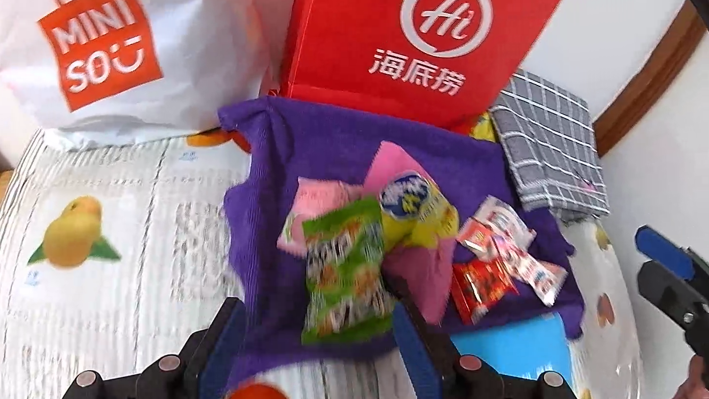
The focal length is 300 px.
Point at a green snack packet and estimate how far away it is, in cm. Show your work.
Pixel: (344, 274)
Edges: (348, 204), (348, 341)
Apparent size = 341 - 204 = 137 px
Real size ~ 7.6 cm
Depth = focal length * real size / apparent size = 300 * 7.6 / 137 = 16.6 cm
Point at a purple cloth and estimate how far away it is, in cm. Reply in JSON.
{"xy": [325, 141], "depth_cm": 27.4}
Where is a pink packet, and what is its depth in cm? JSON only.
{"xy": [320, 200], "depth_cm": 22.2}
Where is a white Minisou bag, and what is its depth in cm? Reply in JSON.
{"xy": [129, 13], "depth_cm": 12.8}
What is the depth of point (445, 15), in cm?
18.7
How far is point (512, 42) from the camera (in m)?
0.204
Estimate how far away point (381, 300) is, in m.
0.163
